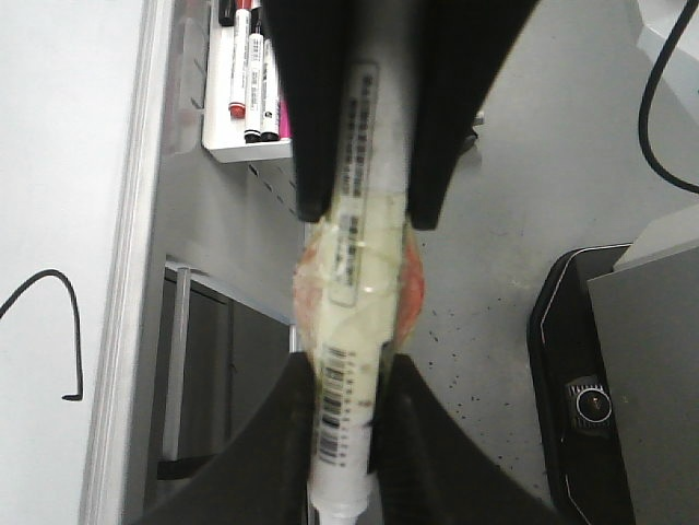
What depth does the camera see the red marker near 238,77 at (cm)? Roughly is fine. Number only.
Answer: 49
